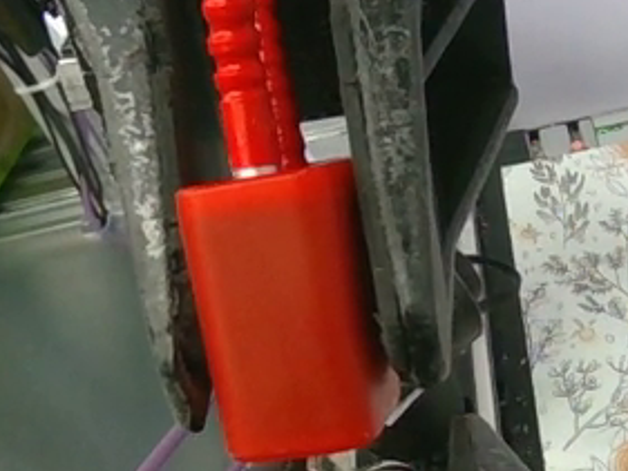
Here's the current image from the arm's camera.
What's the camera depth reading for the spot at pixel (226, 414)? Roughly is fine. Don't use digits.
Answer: Ten centimetres.
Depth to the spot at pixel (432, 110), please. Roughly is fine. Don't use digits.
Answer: Fifteen centimetres.
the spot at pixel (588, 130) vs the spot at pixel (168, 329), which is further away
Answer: The spot at pixel (588, 130).
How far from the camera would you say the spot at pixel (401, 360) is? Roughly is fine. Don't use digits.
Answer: Eleven centimetres.
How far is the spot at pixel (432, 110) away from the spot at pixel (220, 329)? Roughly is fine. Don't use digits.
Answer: Six centimetres.
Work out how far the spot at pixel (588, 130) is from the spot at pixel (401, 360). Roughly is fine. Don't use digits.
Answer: Sixty-four centimetres.
